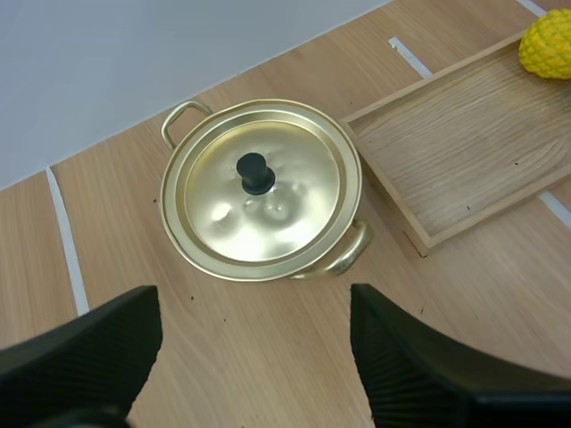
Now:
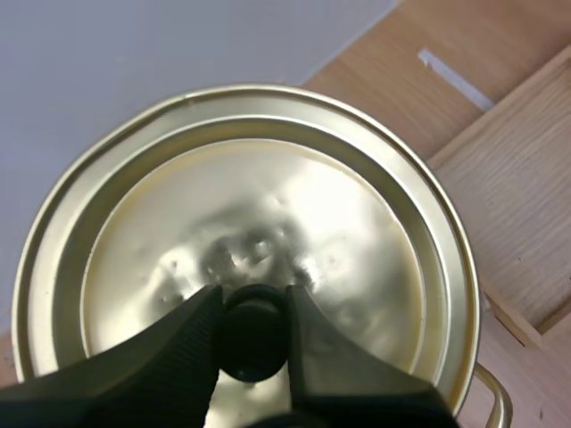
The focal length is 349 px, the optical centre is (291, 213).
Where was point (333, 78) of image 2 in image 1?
[319, 47]
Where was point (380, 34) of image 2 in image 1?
[363, 23]
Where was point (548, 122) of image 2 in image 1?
[475, 95]
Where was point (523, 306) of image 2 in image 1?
[425, 221]
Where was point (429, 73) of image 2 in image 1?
[394, 53]
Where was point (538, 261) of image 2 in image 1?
[445, 191]
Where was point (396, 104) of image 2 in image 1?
[362, 71]
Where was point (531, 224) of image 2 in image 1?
[446, 163]
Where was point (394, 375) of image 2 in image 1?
on the gripper
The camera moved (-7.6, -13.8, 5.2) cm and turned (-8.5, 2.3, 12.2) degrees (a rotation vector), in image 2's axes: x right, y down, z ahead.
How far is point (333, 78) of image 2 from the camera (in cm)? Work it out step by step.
Same point in image 1: (319, 47)
Lens distortion: small
Without the rotation = (319, 47) rotated by (8.5, -2.3, -12.2) degrees = (262, -22)
Disparity in y = -22 - 78 = -100 px
Pixels from centre = -22 - 213 = -235 px
Depth = (focal length * move down - pixels from centre * move ahead) / disparity = (349 * (-13.8) - (-235) * 5.2) / (-100) = (-4816.2 - (-1222)) / (-100) = -3594.2 / (-100) = 35.9 cm
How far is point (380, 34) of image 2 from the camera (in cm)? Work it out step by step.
Same point in image 1: (363, 23)
Lens distortion: small
Without the rotation = (363, 23) rotated by (8.5, -2.3, -12.2) degrees = (304, -60)
Disparity in y = -60 - 34 = -94 px
Pixels from centre = -60 - 213 = -273 px
Depth = (focal length * move down - pixels from centre * move ahead) / disparity = (349 * (-13.8) - (-273) * 5.2) / (-94) = (-4816.2 - (-1419.6)) / (-94) = -3396.6 / (-94) = 36.1 cm
